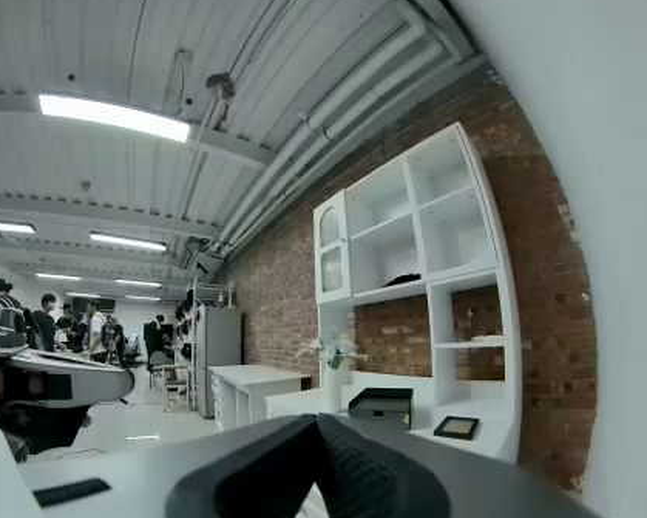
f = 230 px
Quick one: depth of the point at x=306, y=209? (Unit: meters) 2.288 m.
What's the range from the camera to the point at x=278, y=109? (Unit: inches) 72.6 in.
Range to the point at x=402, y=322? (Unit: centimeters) 123.7 cm.
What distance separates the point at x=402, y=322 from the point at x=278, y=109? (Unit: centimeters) 191.5 cm.
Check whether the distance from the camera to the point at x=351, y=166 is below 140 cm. No.
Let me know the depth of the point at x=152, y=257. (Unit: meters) 4.175 m.
